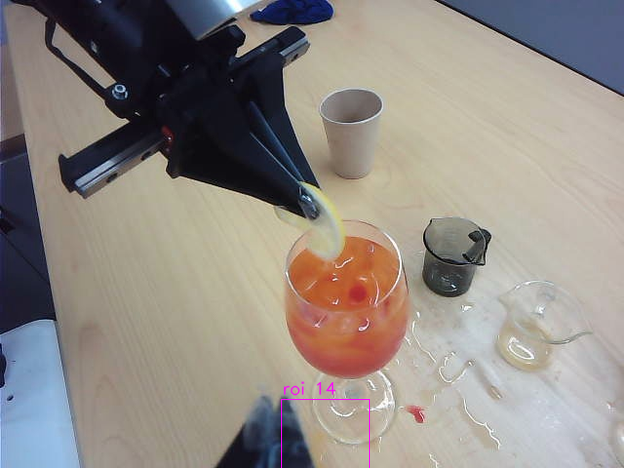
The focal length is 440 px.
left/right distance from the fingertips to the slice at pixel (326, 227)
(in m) Right 0.011 m
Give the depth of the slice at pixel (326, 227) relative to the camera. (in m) About 0.243 m
